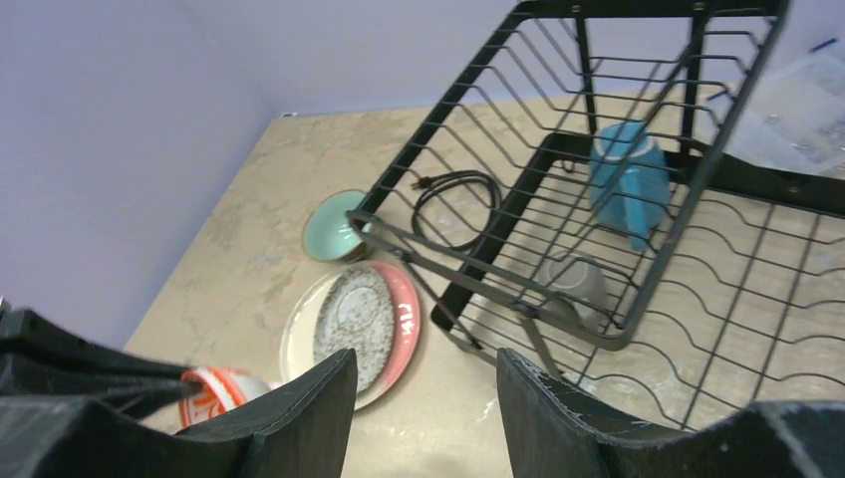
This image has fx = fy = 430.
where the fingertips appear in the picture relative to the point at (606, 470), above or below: Above.
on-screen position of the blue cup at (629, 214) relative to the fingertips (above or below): Above.
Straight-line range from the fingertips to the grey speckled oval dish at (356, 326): 0.431 m.
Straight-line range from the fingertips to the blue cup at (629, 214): 0.329 m.
